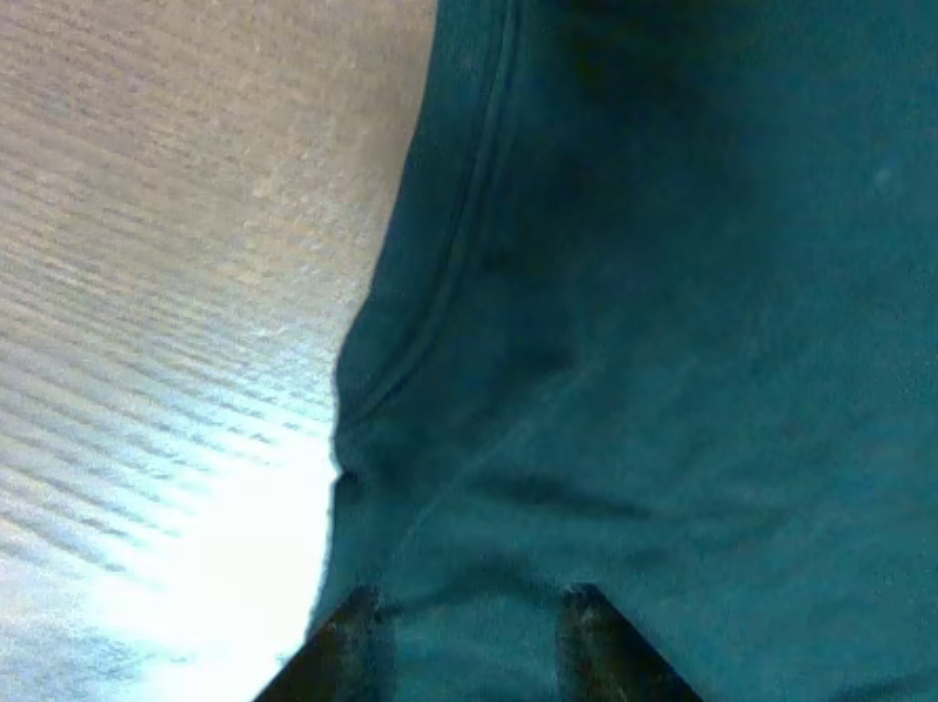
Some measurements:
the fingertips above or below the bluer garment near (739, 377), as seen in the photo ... below
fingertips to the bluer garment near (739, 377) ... 13 centimetres
